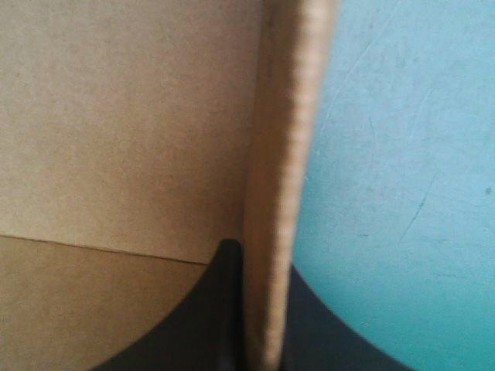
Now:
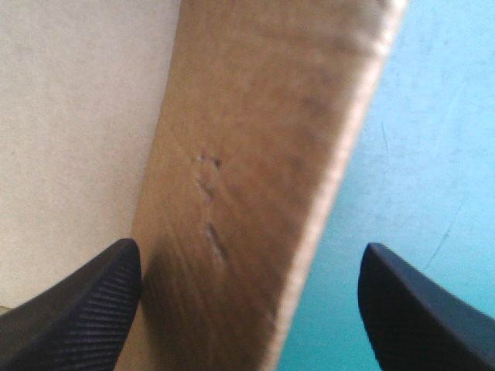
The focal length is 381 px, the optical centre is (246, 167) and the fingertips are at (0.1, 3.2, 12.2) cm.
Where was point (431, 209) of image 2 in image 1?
[409, 182]
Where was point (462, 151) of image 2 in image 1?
[432, 138]
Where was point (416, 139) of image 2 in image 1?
[396, 130]
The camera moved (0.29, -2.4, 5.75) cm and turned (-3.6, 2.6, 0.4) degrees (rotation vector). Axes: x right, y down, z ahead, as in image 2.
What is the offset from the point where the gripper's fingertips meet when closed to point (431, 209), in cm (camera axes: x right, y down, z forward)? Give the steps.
In image 1: (409, 182)
Lens distortion: small
Without the rotation = (409, 182) rotated by (3.6, -2.6, -0.4) degrees = (389, 157)
Disparity in y = 157 - 209 = -52 px
Pixels from centre = 157 - 167 = -10 px
Depth = (focal length × move down - pixels from centre × move ahead) / disparity = (381 × (-2.4) - (-10) × 5.75) / (-52) = (-914.4 - (-57.5)) / (-52) = -856.9 / (-52) = 16.5 cm
Right of the camera = (x - centre x) × depth / focal length = (431 - 246) × 16.5 / 381 = 8.0 cm
Down from the camera = (y - centre y) × depth / focal length = (209 - 167) × 16.5 / 381 = 1.8 cm
Offset = (right, down, depth) - fingertips = (8.0, 1.8, 16.5) - (0.1, 3.2, 12.2) = (7.9, -1.4, 4.3) cm
Is that point where the fingertips would close? no
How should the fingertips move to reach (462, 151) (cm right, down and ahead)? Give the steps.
In image 1: (432, 138)
Lens distortion: small
Without the rotation = (432, 138) rotated by (3.6, -2.6, -0.4) degrees = (412, 113)
Disparity in x = 412 - 462 = -50 px
Pixels from centre = 412 - 246 = 166 px
Depth = (focal length × move right - pixels from centre × move ahead) / disparity = (381 × 0.29 - 166 × 5.75) / (-50) = (110.49 - 954.5) / (-50) = -844.01 / (-50) = 16.9 cm
Right of the camera = (x - centre x) × depth / focal length = (462 - 246) × 16.9 / 381 = 9.6 cm
Down from the camera = (y - centre y) × depth / focal length = (151 - 167) × 16.9 / 381 = -0.7 cm
Offset = (right, down, depth) - fingertips = (9.6, -0.7, 16.9) - (0.1, 3.2, 12.2) = (9.5, -3.9, 4.7) cm
Is that point where the fingertips would close? no
